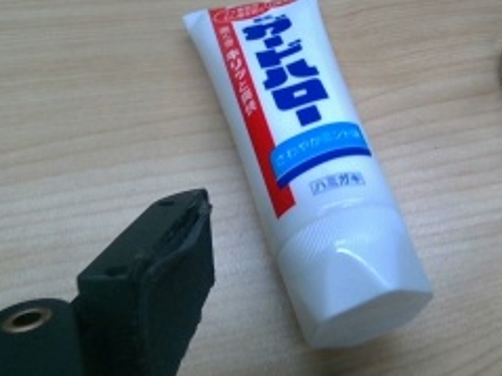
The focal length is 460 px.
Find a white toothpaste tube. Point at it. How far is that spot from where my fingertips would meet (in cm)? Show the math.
Where the fingertips would meet: at (360, 223), depth ≈ 11.4 cm
White toothpaste tube: at (356, 282), depth ≈ 11.2 cm
Ahead = object depth - fingertip depth = 11.2 - 11.4 = -0.2 cm
Right of the fingertips ≈ -0.1 cm
Down from the fingertips ≈ 1.4 cm
Straight-line distance = √(ahead² + right² + down²) = √((-0.2)² + (-0.1)² + 1.4²) = 1.4 cm
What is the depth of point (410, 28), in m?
0.217
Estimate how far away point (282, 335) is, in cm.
14.3
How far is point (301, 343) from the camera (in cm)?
14.2
